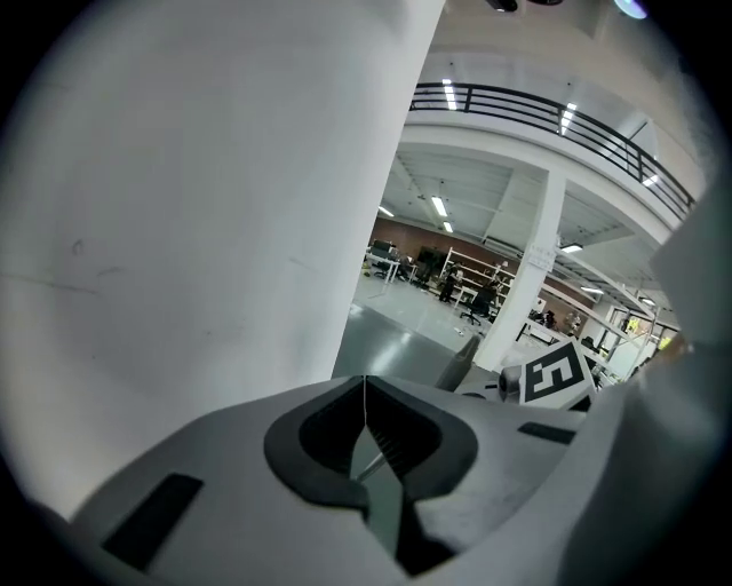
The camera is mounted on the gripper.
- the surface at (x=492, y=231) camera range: 409 cm
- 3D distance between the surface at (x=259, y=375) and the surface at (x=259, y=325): 10 cm
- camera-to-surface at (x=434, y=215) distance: 456 cm
